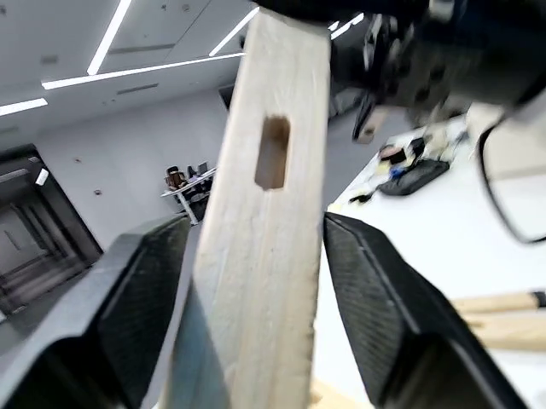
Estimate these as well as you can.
Compare the surface at (364, 380) with the surface at (307, 161): which one is closer to the camera?
Options: the surface at (364, 380) | the surface at (307, 161)
the surface at (364, 380)
Where along the depth axis is the surface at (318, 242), counting from the camera?
Options: 3.3 in | 2.3 in | 1.6 in | 4.8 in
3.3 in
How far off is the surface at (271, 365) from whoever took this picture?
Options: 5.8 in | 3.9 in | 8.6 in | 2.7 in
2.7 in
How far is the surface at (364, 380) to the surface at (315, 141)?
Options: 3.1 in | 4.5 in | 9.5 in | 6.5 in
3.1 in
